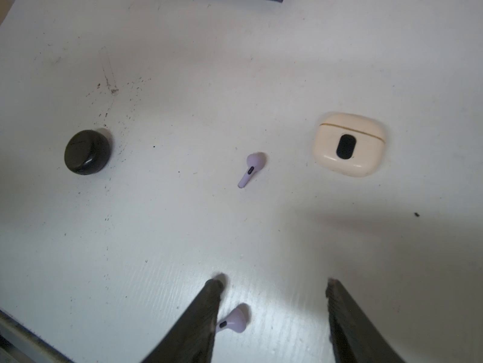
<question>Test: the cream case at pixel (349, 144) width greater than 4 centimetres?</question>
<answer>Yes</answer>
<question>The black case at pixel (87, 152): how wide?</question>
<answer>About 4.7 centimetres</answer>
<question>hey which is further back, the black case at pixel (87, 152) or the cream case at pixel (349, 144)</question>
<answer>The black case</answer>
